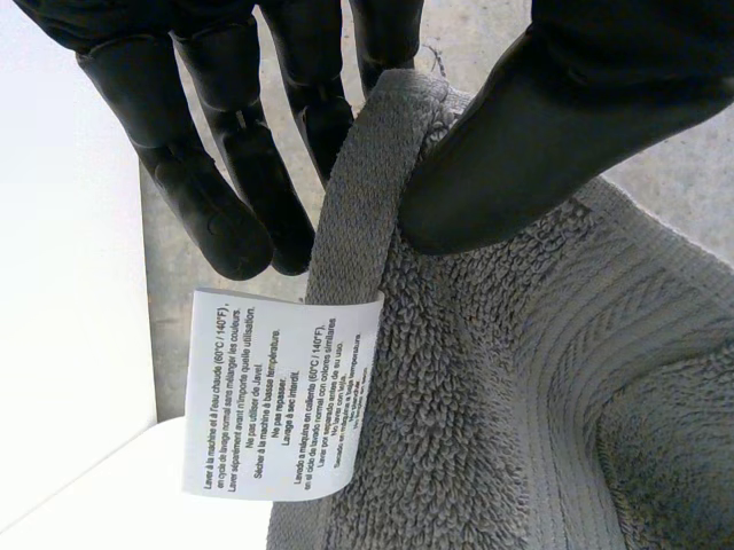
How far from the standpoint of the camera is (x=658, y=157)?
631mm

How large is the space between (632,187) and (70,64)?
72.1cm

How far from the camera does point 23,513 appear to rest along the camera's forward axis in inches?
14.89

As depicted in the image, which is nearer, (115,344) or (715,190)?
(115,344)

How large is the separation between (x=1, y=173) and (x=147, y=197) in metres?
0.26

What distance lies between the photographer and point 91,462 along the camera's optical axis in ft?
1.55

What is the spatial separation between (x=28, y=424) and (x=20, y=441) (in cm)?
1.5

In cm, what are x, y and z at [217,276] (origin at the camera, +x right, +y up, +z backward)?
(-21.4, 0.3, -64.0)

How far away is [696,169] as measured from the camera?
2.072 feet

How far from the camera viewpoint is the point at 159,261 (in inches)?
25.16

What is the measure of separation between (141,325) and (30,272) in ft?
0.69

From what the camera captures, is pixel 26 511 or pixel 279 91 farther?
pixel 279 91

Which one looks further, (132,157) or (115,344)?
(132,157)

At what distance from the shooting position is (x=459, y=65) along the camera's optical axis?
2.073 ft

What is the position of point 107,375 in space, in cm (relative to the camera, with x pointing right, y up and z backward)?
(-30.2, -11.2, -51.7)

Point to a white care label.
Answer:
(282, 397)

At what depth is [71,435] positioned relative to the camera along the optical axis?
1.471 feet

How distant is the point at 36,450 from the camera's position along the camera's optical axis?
400mm
